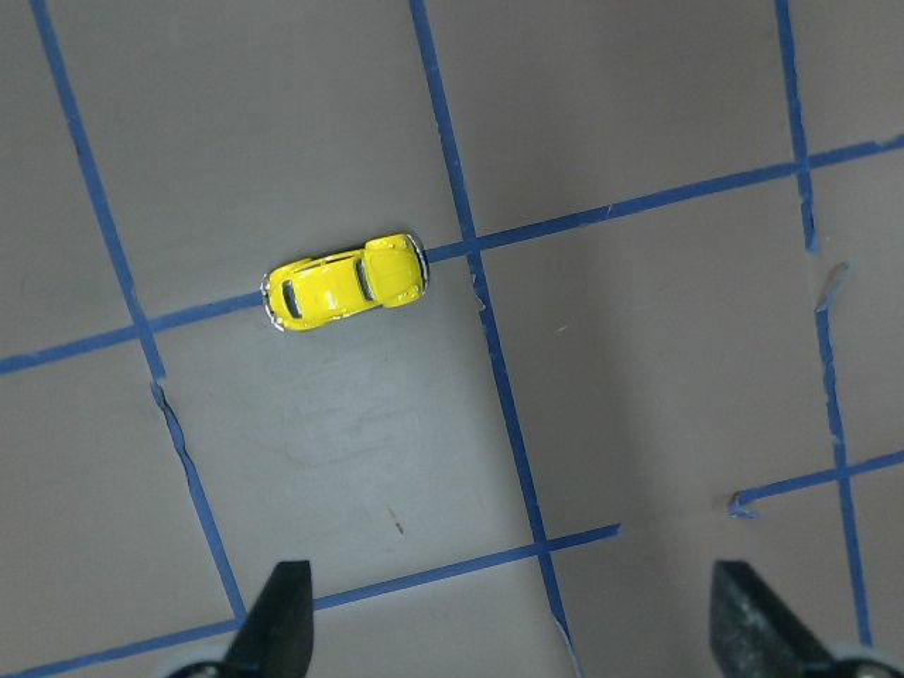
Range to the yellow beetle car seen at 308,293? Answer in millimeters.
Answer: I'd say 429 millimeters.
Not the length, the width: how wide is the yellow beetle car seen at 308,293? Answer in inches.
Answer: Roughly 1.7 inches.
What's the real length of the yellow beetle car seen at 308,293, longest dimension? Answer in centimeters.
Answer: Estimated 11.5 centimeters.
